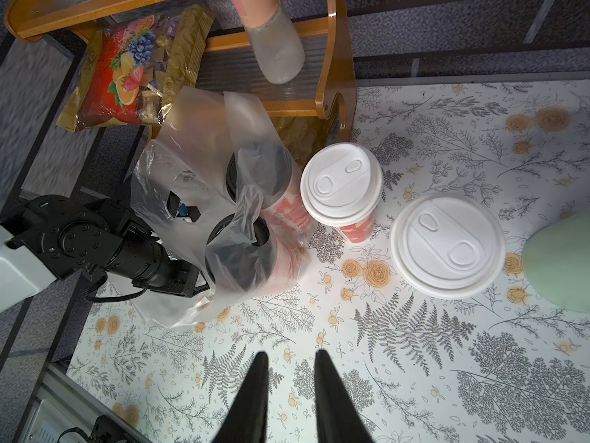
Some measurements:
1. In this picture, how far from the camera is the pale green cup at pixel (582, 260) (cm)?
24.4
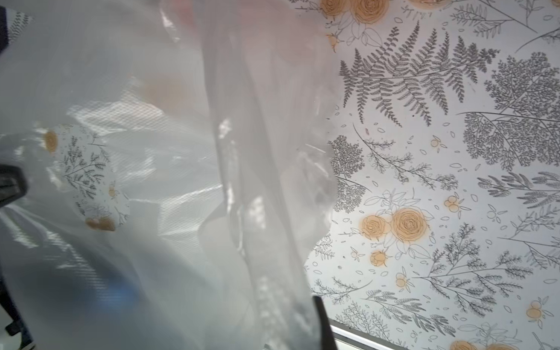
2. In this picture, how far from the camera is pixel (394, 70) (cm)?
26.8
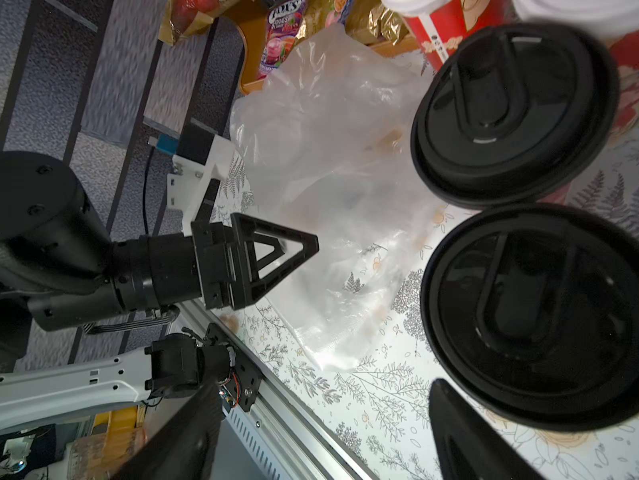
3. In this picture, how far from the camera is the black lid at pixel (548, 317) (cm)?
10.3
